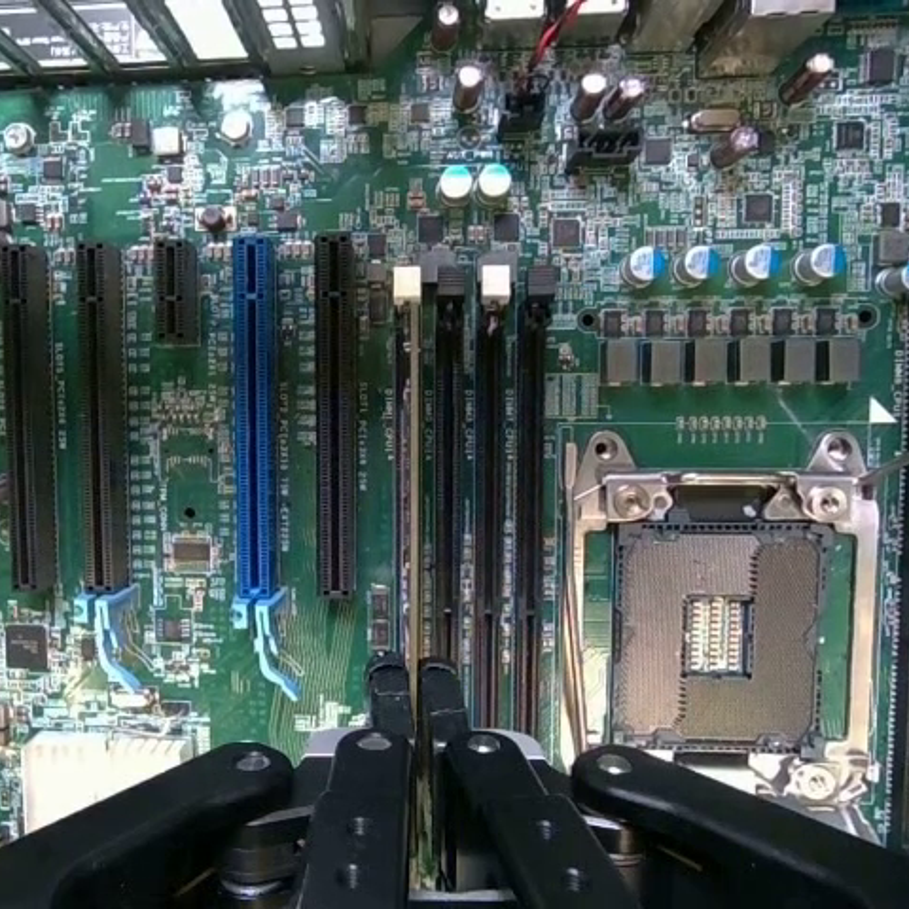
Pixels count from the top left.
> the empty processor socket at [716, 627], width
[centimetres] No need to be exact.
5 centimetres
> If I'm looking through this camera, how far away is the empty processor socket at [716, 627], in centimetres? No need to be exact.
19 centimetres
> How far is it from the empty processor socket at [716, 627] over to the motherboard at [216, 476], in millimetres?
133 millimetres
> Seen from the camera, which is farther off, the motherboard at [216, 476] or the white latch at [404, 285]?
the motherboard
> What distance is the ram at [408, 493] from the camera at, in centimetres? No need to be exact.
19 centimetres
